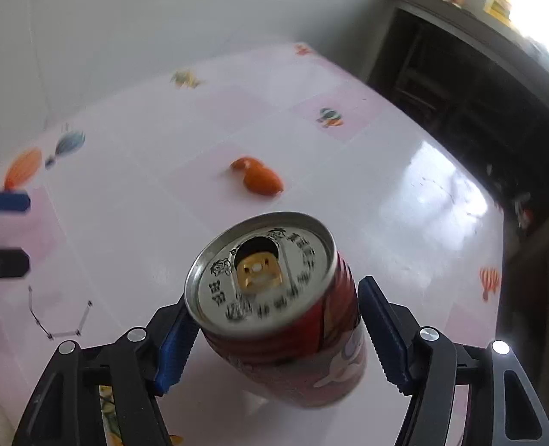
The red can near (279, 312) appears at a camera distance of 7.7 centimetres.
The distance between the lens and the surface at (291, 347) is 7.6 centimetres.
Relative to the camera, the surface at (137, 125) sits at a depth of 20.9 centimetres.
The image puts the surface at (362, 122) at a depth of 28.0 centimetres.
